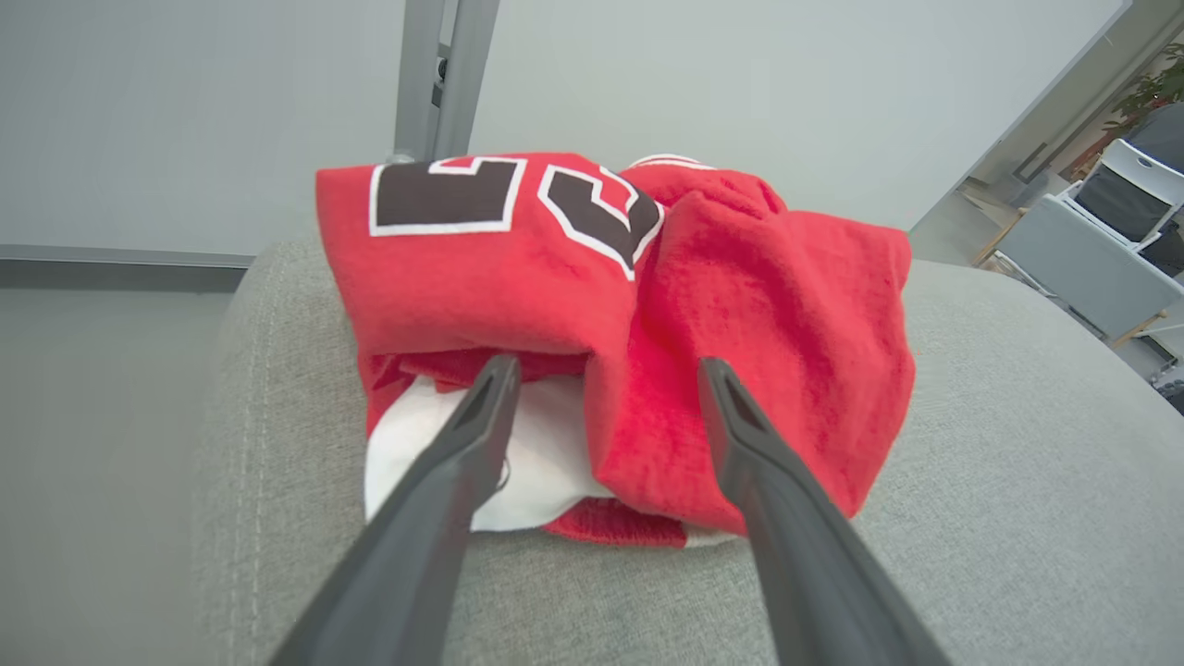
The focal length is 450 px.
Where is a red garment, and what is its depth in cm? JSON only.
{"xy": [618, 288], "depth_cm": 12.9}
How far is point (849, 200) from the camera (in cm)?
80.4
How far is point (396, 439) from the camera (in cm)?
12.8
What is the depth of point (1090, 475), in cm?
30.0
